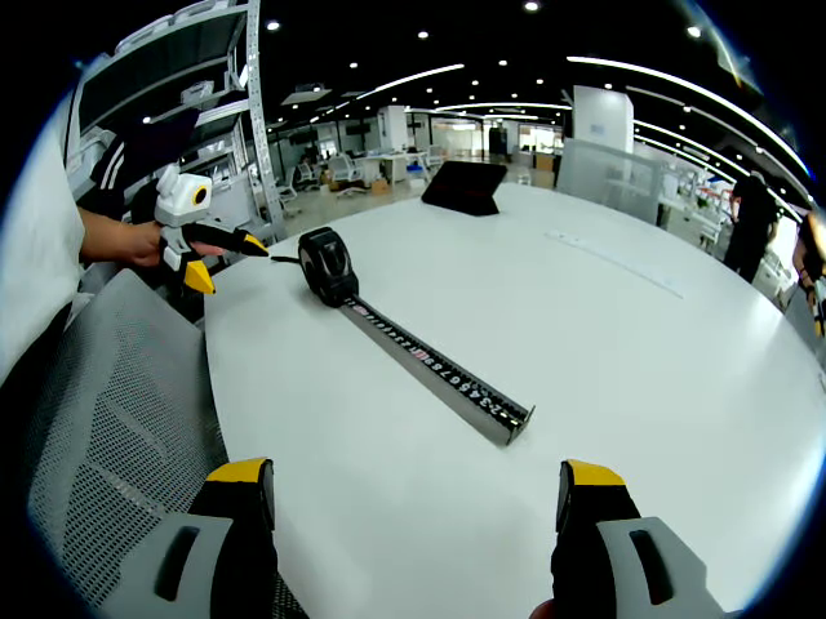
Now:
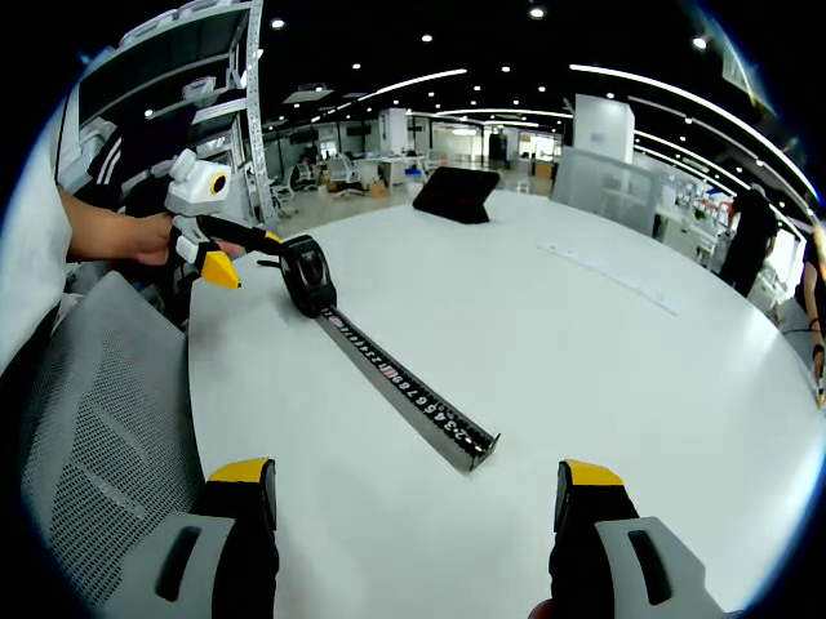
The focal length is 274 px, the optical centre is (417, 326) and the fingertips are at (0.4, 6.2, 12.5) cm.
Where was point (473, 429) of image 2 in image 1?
[508, 403]
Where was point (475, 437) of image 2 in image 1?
[510, 412]
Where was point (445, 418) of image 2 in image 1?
[480, 395]
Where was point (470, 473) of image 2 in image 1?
[507, 446]
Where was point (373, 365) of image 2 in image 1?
[404, 349]
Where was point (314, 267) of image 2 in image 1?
[337, 257]
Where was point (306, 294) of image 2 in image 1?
[329, 285]
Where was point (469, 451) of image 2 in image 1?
[506, 425]
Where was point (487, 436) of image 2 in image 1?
[521, 410]
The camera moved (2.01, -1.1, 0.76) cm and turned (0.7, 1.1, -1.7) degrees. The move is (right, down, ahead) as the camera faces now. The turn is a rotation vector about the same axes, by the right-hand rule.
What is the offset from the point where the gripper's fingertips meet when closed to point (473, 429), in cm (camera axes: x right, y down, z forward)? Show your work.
In image 1: (508, 403)
Lens distortion: too large to triangulate
Depth by eye: about 17.3 cm
Right of the camera: about 3.8 cm
Down from the camera: about 6.9 cm
From the fingertips = (right, down, depth) - fingertips = (3.8, 6.9, 17.3) - (0.4, 6.2, 12.5) = (3.4, 0.7, 4.8) cm
Would the fingertips close on that exact spot? no
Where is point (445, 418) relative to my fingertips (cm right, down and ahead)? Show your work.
In image 1: (480, 395)
Lens distortion: small
Corrected for the turn = (480, 395) rotated by (-0.7, -1.1, 1.7) degrees = (473, 400)
Disparity in x = 473 - 445 = 28 px
Pixels from centre = 473 - 417 = 56 px
Depth = (focal length * move right - pixels from centre * move ahead) / disparity = (274 * 2.01 - 56 * 0.76) / 28 = (550.74 - 42.56) / 28 = 508.18 / 28 = 18.1 cm
Right of the camera: about 2.0 cm
Down from the camera: about 6.3 cm
From the fingertips = (right, down, depth) - fingertips = (2.0, 6.3, 18.1) - (0.4, 6.2, 12.5) = (1.6, 0.1, 5.6) cm
Would the fingertips close on that exact spot? no
